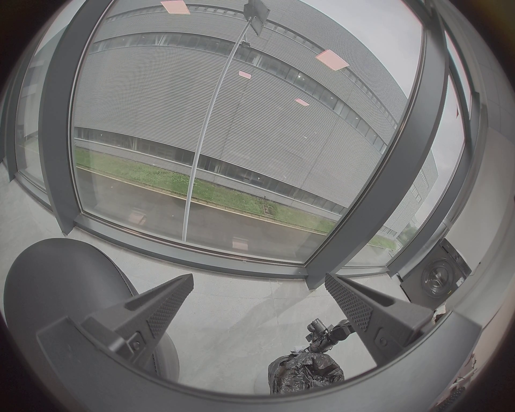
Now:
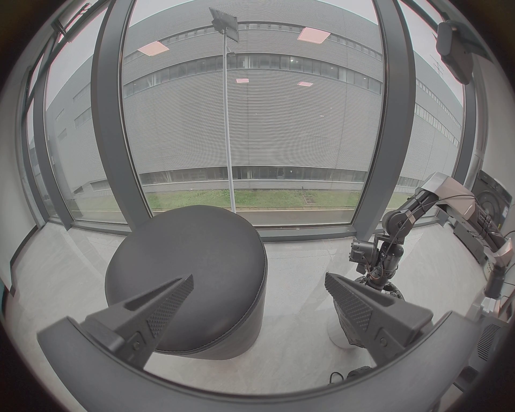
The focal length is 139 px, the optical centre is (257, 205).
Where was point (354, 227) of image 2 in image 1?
[306, 270]
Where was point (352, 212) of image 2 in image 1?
[310, 252]
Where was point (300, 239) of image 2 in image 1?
[244, 275]
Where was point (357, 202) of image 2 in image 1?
[318, 247]
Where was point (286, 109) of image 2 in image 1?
[274, 117]
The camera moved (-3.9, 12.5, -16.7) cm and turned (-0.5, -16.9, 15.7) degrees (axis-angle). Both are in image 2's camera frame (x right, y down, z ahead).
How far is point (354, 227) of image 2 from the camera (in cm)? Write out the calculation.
In image 1: (306, 270)
Lens distortion: too large to triangulate
Depth ≈ 82.5 cm
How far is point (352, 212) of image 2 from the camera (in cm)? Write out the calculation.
In image 1: (310, 252)
Lens distortion: too large to triangulate
Depth ≈ 82.6 cm
